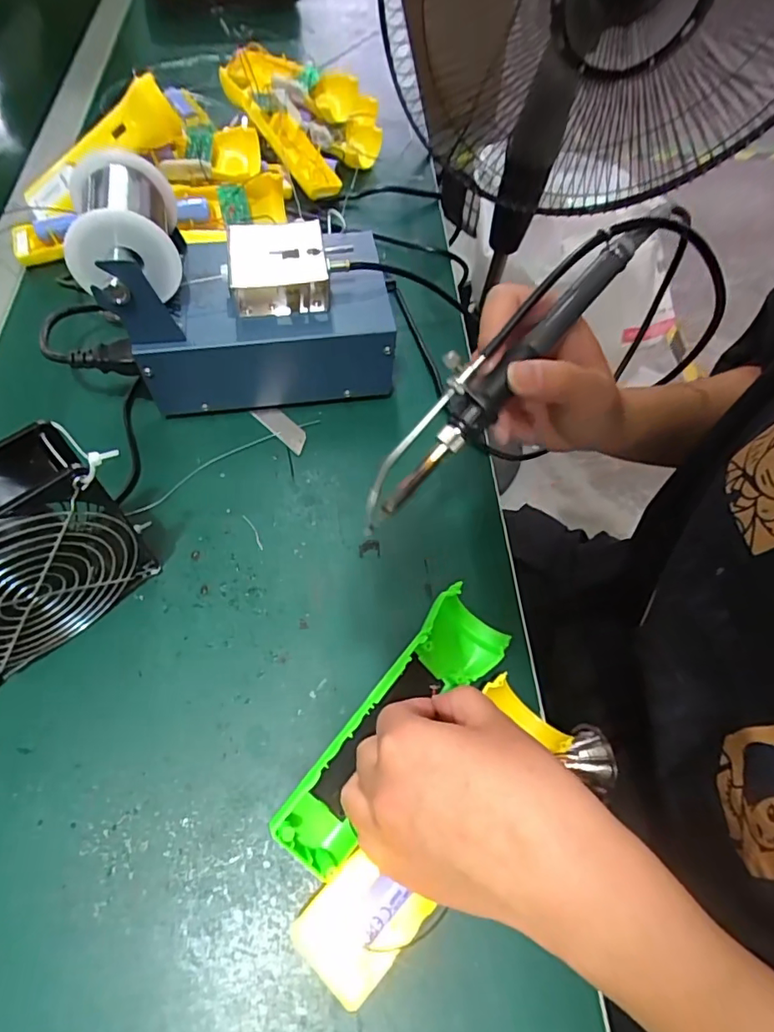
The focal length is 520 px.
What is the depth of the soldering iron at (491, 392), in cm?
25.7
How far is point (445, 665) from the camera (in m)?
0.27
